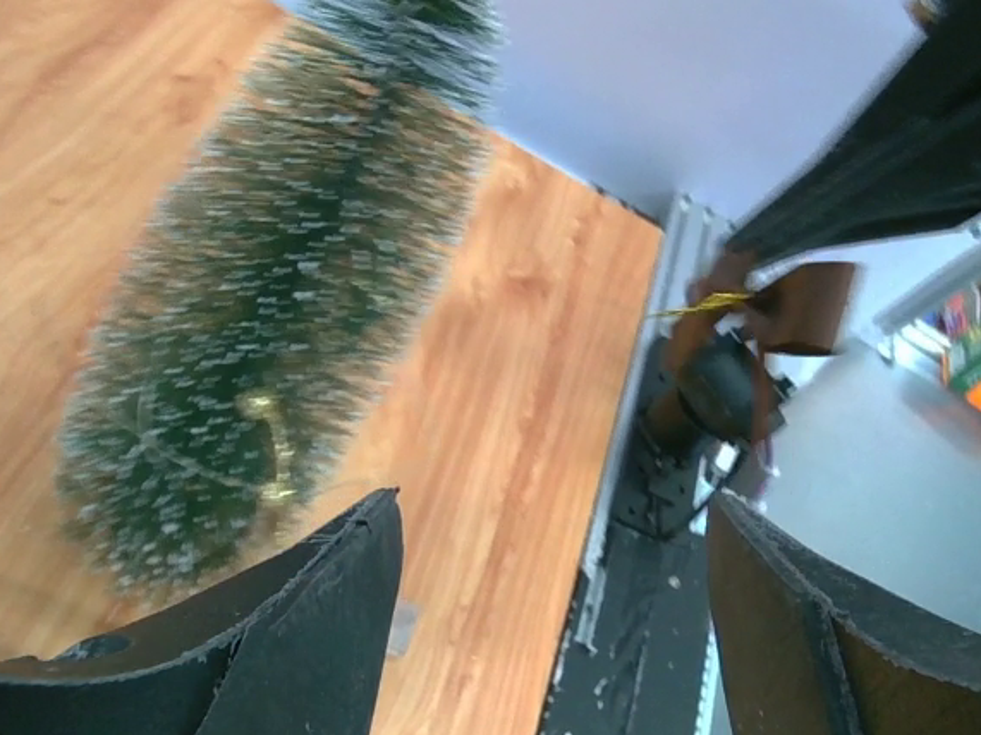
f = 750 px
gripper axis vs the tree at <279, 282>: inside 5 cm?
no

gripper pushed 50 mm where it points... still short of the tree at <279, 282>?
yes

